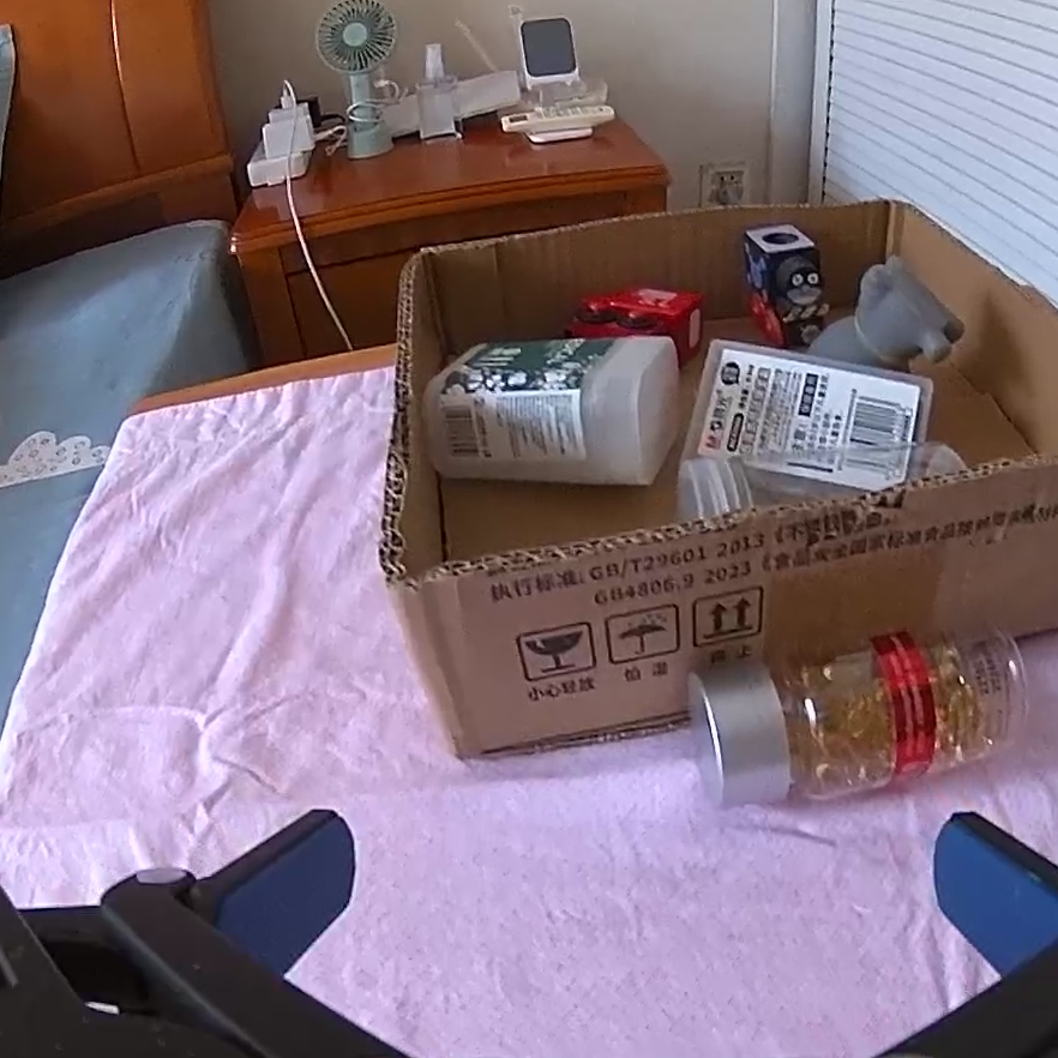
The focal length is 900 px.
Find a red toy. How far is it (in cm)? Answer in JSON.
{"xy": [631, 313], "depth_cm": 39.0}
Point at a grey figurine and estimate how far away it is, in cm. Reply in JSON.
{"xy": [897, 324], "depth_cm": 31.7}
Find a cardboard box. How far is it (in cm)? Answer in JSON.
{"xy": [558, 611], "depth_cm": 22.9}
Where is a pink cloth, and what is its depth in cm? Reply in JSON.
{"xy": [218, 675], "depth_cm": 29.4}
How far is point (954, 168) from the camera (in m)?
0.898
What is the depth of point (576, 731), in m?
0.265
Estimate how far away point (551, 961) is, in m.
0.221
